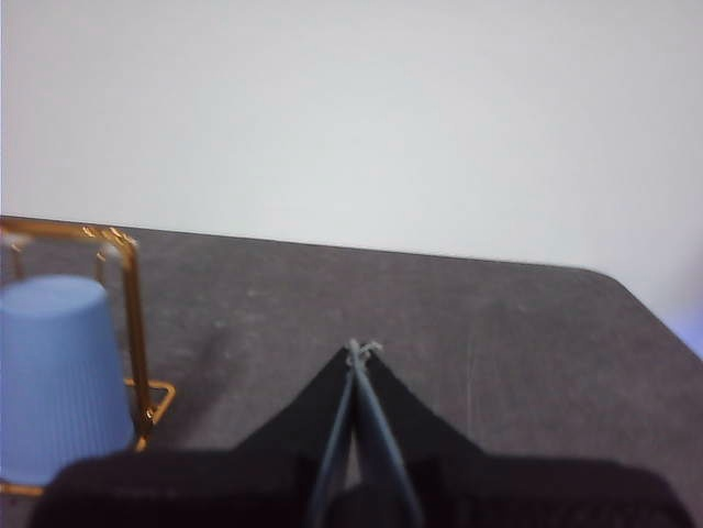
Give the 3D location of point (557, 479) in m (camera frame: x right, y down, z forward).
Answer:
(0.022, 0.024, 0.056)

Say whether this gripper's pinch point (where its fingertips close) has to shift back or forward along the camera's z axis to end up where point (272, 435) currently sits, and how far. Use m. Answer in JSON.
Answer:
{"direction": "back", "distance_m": 0.050}

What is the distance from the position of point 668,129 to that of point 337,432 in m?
0.798

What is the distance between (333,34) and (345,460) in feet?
2.190

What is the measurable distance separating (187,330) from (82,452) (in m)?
0.235

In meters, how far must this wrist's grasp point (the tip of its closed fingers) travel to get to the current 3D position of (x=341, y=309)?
0.472

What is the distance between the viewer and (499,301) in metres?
0.667

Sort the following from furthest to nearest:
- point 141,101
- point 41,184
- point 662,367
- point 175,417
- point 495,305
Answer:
point 41,184 > point 141,101 > point 495,305 > point 662,367 > point 175,417

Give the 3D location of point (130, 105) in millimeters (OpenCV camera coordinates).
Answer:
(-331, -226, 715)

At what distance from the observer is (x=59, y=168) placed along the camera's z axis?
75.4 cm

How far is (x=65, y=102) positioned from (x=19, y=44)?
93 millimetres

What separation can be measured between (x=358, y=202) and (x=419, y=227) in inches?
4.08

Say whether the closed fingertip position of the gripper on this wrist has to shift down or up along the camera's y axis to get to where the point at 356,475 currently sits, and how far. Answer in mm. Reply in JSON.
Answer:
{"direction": "down", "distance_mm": 132}

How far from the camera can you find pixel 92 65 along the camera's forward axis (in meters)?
0.694

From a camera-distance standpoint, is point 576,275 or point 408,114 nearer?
point 408,114

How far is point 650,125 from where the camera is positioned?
71.4 centimetres

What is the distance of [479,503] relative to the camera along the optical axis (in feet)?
0.174

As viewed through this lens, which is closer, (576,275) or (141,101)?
(141,101)

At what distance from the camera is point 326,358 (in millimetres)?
510

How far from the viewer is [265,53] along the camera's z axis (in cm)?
68.7

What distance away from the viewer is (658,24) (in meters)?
0.660

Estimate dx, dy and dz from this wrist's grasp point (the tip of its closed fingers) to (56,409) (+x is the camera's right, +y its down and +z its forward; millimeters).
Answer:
(-174, 59, 151)

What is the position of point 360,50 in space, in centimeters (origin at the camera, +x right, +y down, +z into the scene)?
(0.1, -29.2, 68.3)

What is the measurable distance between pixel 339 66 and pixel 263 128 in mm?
142

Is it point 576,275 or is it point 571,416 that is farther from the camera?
point 576,275

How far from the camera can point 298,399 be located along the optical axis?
0.319 ft

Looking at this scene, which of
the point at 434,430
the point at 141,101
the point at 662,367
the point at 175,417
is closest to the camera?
the point at 434,430
